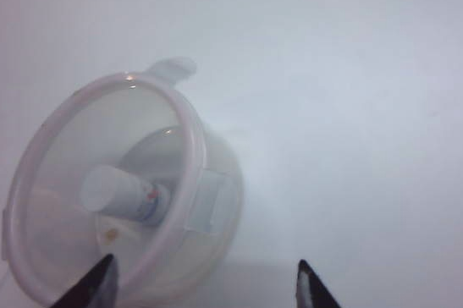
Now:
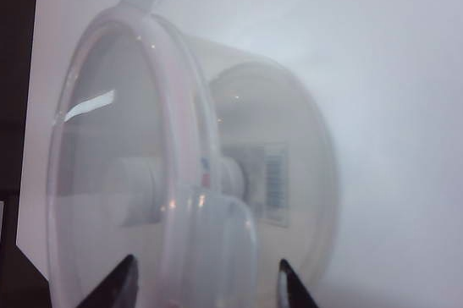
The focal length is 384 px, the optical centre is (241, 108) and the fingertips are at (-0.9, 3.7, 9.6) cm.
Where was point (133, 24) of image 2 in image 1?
[163, 89]
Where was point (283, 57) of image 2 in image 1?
[219, 126]
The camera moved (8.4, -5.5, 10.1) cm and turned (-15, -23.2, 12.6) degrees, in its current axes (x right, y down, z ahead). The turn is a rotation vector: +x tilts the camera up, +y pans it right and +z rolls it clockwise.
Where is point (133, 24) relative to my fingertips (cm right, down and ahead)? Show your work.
In image 1: (163, 89)
Lens distortion: small
Corrected for the turn = (163, 89) rotated by (15, 23.2, -12.6) degrees = (306, -15)
Disparity in x = 306 - 133 = 173 px
Pixels from centre = 306 - 241 = 65 px
Depth = (focal length * move right - pixels from centre * move ahead) / disparity = (384 * 8.4 - 65 * 10.1) / 173 = (3225.6 - 656.5) / 173 = 2569.1 / 173 = 14.9 cm
Right of the camera = (x - centre x) * depth / focal length = (133 - 241) * 14.9 / 384 = -4.2 cm
Down from the camera = (y - centre y) * depth / focal length = (24 - 108) * 14.9 / 384 = -3.3 cm
Offset = (right, down, depth) - fingertips = (-4.2, -3.3, 14.9) - (-0.9, 3.7, 9.6) = (-3.3, -7.0, 5.3) cm
Would closing now pinch that exact spot? no
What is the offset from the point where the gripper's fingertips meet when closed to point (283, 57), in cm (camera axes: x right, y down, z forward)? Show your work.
In image 1: (219, 126)
Lens distortion: small
Corrected for the turn = (219, 126) rotated by (15, 23.2, -12.6) degrees = (374, 8)
Disparity in x = 374 - 283 = 91 px
Pixels from centre = 374 - 241 = 133 px
Depth = (focal length * move right - pixels from centre * move ahead) / disparity = (384 * 8.4 - 133 * 10.1) / 91 = (3225.6 - 1343.3) / 91 = 1882.3 / 91 = 20.7 cm
Right of the camera = (x - centre x) * depth / focal length = (283 - 241) * 20.7 / 384 = 2.3 cm
Down from the camera = (y - centre y) * depth / focal length = (57 - 108) * 20.7 / 384 = -2.7 cm
Offset = (right, down, depth) - fingertips = (2.3, -2.7, 20.7) - (-0.9, 3.7, 9.6) = (3.2, -6.4, 11.1) cm
Would closing now pinch that exact spot? no
